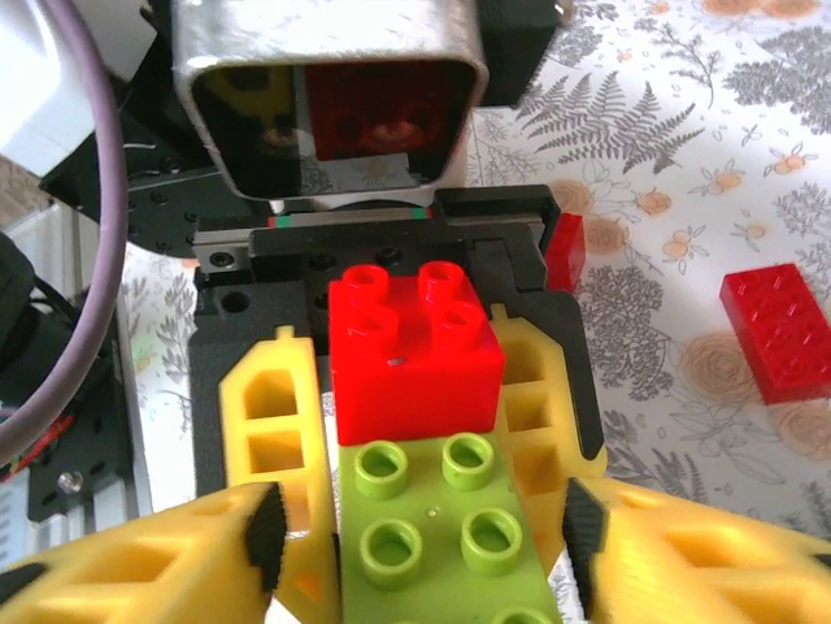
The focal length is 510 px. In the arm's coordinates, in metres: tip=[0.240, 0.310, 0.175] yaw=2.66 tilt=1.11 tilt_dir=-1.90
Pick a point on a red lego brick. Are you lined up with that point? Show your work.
Red lego brick: at (413, 378)
Where the gripper would land if it went straight down: (425, 504)
Offset right in the image ≈ 0.002 m
Offset up in the image ≈ 0.017 m
Image right, in the arm's axes = (cos(yaw), sin(yaw)) = (cos(2.66), sin(2.66)) = (-0.886, 0.463)
Image up, in the arm's axes = (-sin(yaw), cos(yaw)) = (-0.463, -0.886)
Move = offset right * image right + offset up * image up = 0.002 * (-0.886, 0.463) + 0.017 * (-0.463, -0.886) = (-0.010, -0.014) m
Goal = tip + move = (0.240, 0.310) + (-0.010, -0.014) = (0.230, 0.296) m
Length of the move = sqrt((-0.010)^2 + (-0.014)^2) = 0.017 m
Lined up (within 0.02 m)? 0.017 < 0.02, so yes
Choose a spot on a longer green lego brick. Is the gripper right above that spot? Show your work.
Longer green lego brick: at (443, 533)
Where the gripper would land if it went straight down: (425, 504)
Offset right in the image ≈ 0.005 m
Offset up in the image ≈ -0.007 m
Image right, in the arm's axes = (cos(yaw), sin(yaw)) = (cos(2.66), sin(2.66)) = (-0.886, 0.463)
Image up, in the arm's axes = (-sin(yaw), cos(yaw)) = (-0.463, -0.886)
Move = offset right * image right + offset up * image up = 0.005 * (-0.886, 0.463) + (-0.007) * (-0.463, -0.886) = (-0.001, 0.009) m
Goal = tip + move = (0.240, 0.310) + (-0.001, 0.009) = (0.239, 0.319) m
Length of the move = sqrt((-0.001)^2 + 0.009^2) = 0.009 m
Lined up (within 0.02 m)? 0.009 < 0.02, so yes
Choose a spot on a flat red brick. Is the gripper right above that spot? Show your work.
Flat red brick: at (779, 332)
Where the gripper would land if it went straight down: (425, 504)
Offset right in the image ≈ 0.128 m
Offset up in the image ≈ 0.101 m
Image right, in the arm's axes = (cos(yaw), sin(yaw)) = (cos(2.66), sin(2.66)) = (-0.886, 0.463)
Image up, in the arm's axes = (-sin(yaw), cos(yaw)) = (-0.463, -0.886)
Move = offset right * image right + offset up * image up = 0.128 * (-0.886, 0.463) + 0.101 * (-0.463, -0.886) = (-0.160, -0.030) m
Goal = tip + move = (0.240, 0.310) + (-0.160, -0.030) = (0.080, 0.280) m
Length of the move = sqrt((-0.160)^2 + (-0.030)^2) = 0.163 m
Lined up (within 0.02 m)? 0.163 >= 0.02, so no
